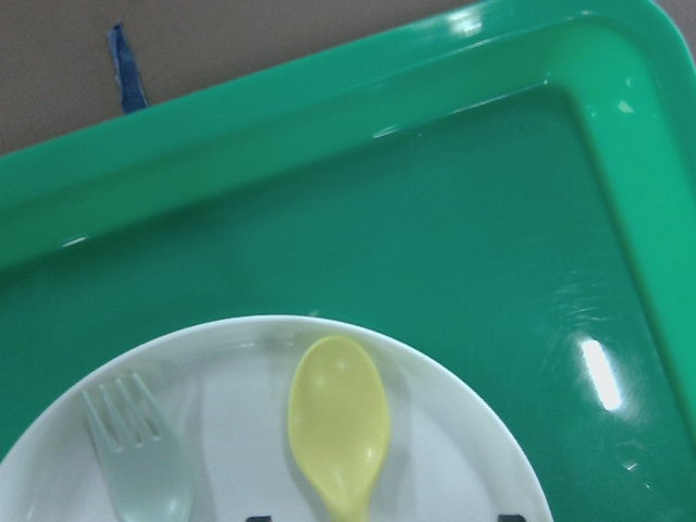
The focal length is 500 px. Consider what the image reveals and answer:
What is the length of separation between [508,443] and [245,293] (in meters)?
0.106

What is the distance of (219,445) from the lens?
0.585 ft

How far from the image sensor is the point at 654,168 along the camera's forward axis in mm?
177

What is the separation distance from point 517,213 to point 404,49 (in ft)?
0.244

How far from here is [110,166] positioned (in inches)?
5.87

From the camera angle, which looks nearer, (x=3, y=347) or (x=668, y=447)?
(x=3, y=347)

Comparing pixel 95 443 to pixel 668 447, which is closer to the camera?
pixel 95 443

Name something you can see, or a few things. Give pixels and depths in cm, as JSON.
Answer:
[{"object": "spoon bowl", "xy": [338, 418], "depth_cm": 17.7}]

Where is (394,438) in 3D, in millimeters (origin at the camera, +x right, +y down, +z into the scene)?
(17, 63, 182)

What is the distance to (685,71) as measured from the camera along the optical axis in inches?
6.36

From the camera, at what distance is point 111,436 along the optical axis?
0.565 feet

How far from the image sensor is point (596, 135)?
0.190 meters

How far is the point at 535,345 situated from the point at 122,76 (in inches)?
7.08

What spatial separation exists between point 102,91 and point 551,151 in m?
0.166

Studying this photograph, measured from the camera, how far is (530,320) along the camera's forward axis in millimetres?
191

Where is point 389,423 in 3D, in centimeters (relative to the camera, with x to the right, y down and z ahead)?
(1.5, 5.7, 18.0)

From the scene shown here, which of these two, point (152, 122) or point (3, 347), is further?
point (3, 347)

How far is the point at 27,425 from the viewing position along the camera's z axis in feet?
0.570
